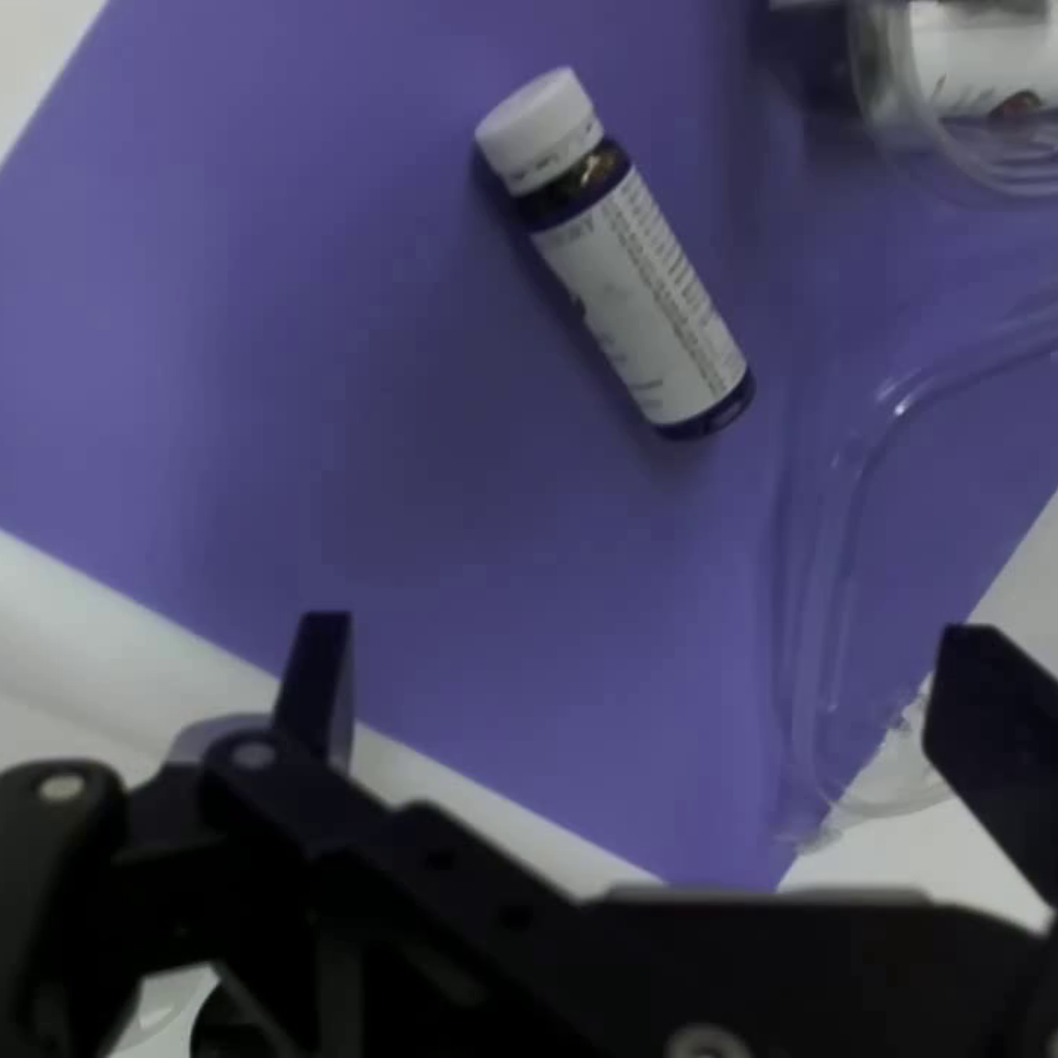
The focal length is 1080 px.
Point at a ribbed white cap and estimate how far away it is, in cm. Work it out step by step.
Pixel: (542, 132)
Endpoints: (491, 165), (590, 98)
Size in the image = √((590 − 491)² + (165 − 98)²) = 120 px
True size ≈ 2.2 cm
Distance from the camera = focal length × true size / size in the image = 1080 × 2.2 / 120 = 19.8 cm
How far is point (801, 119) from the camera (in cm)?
24.0
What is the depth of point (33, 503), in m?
0.205
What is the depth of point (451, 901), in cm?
8.7
